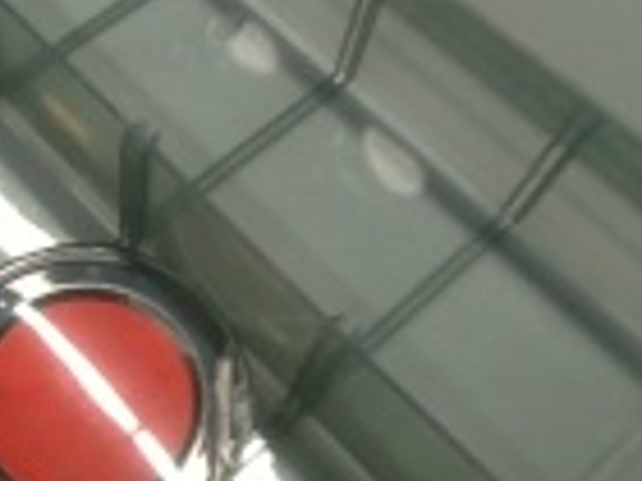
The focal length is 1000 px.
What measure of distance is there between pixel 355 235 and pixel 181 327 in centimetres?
4.5

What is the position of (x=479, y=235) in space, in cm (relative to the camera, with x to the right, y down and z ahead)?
(3.2, -0.1, 22.2)

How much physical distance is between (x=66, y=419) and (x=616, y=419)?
106mm

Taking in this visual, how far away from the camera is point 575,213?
0.211 metres

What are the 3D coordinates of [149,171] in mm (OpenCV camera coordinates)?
(-31, -12, 179)

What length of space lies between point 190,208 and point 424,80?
6.7 centimetres

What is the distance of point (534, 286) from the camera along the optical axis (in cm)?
21.9

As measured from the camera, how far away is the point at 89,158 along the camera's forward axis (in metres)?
0.201

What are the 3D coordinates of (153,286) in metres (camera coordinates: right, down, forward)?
(-0.034, 0.009, 0.197)

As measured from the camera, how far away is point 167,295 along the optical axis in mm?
197

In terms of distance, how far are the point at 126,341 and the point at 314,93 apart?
0.076 meters

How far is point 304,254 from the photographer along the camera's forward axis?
0.699ft

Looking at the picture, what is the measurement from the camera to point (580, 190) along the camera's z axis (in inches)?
8.13

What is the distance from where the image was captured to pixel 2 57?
0.655 feet

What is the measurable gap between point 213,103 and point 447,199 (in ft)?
0.181

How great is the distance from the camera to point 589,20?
0.840ft

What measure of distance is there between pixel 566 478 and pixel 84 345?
0.308ft

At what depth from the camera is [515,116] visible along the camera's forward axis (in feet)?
0.680
